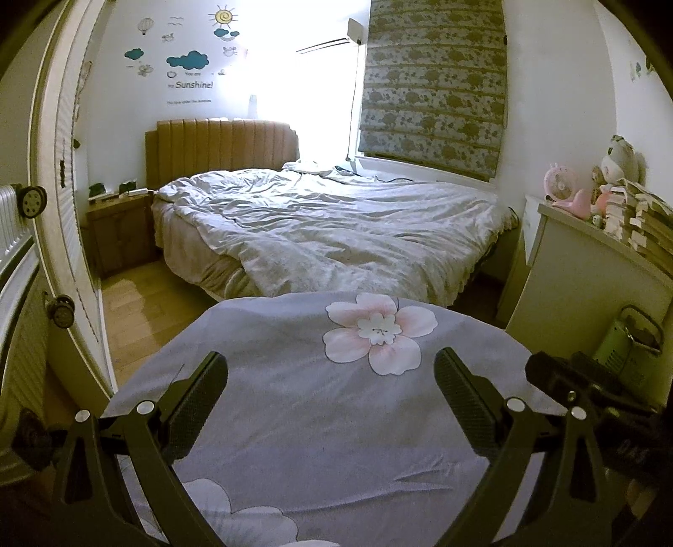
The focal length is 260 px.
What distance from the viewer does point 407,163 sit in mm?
1850

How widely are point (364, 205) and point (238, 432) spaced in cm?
149.5

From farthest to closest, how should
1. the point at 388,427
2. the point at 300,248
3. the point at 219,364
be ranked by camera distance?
the point at 300,248
the point at 388,427
the point at 219,364

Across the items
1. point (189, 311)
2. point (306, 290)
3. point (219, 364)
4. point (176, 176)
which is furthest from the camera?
point (176, 176)

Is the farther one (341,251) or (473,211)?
(473,211)

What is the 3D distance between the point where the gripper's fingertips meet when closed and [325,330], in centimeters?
20.3

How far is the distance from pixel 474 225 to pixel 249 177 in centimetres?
170.1

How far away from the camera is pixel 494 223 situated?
47.29 inches

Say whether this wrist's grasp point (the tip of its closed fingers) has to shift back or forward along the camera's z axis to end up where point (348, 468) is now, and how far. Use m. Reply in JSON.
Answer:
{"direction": "forward", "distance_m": 0.049}

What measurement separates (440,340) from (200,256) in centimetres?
98.5

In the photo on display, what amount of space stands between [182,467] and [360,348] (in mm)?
240

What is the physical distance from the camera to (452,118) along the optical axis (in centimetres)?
146.1

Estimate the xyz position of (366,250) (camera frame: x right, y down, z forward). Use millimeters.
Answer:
(100, -88, 723)

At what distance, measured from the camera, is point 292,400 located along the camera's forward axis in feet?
0.783

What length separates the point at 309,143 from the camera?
247.1cm

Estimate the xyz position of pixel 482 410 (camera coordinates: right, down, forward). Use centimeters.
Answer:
(5.1, 4.4, 6.9)

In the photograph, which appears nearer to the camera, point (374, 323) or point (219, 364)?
point (219, 364)

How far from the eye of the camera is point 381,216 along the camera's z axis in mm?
1323

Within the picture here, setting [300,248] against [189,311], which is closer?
[300,248]

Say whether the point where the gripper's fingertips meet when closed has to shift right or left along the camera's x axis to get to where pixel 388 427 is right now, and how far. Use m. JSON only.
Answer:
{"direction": "right", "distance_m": 0.054}

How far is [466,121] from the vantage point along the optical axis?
1.404 m

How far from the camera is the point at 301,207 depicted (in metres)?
1.362

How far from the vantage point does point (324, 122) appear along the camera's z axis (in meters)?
2.249

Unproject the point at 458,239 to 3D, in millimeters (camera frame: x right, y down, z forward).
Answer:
(543, -179, 1007)

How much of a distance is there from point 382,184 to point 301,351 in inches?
72.54

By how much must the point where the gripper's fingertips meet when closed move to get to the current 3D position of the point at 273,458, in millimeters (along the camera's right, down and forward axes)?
(-50, 117, 50)

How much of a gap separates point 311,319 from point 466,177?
5.789 ft
